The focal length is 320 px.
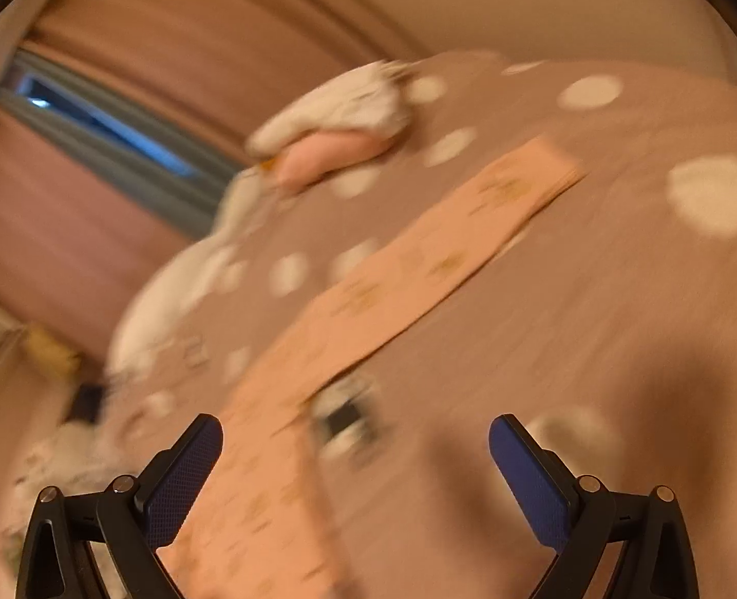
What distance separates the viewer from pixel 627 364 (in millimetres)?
116

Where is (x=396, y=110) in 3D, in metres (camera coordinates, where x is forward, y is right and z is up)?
(0.399, 0.042, 0.274)

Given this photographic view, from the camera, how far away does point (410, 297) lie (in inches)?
10.66

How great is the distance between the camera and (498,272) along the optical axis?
0.211 metres

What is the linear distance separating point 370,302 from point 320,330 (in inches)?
3.18

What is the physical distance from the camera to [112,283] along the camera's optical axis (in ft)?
4.043

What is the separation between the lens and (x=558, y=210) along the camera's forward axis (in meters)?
0.191

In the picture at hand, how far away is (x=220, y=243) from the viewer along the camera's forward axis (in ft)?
2.939

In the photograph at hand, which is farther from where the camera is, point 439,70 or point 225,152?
point 225,152

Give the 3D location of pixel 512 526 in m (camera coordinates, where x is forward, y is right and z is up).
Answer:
(0.117, 0.074, -0.111)

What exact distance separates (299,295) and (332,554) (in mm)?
358

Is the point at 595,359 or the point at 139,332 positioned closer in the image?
the point at 595,359

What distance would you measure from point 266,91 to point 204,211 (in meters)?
0.582

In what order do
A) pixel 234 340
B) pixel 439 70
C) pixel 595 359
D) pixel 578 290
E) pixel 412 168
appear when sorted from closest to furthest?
pixel 595 359 < pixel 578 290 < pixel 412 168 < pixel 439 70 < pixel 234 340

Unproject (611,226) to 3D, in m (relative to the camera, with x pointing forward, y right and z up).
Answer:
(0.152, 0.151, 0.049)

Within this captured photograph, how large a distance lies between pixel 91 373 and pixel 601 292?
226.0cm

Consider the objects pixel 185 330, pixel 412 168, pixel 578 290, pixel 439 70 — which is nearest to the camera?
pixel 578 290

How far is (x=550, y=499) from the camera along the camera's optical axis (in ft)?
0.198

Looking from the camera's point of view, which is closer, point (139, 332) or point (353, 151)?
point (353, 151)

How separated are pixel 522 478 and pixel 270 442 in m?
0.313

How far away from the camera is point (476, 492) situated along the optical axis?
0.143 m

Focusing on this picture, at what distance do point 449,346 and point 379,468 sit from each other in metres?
0.099

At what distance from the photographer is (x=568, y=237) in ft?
0.579
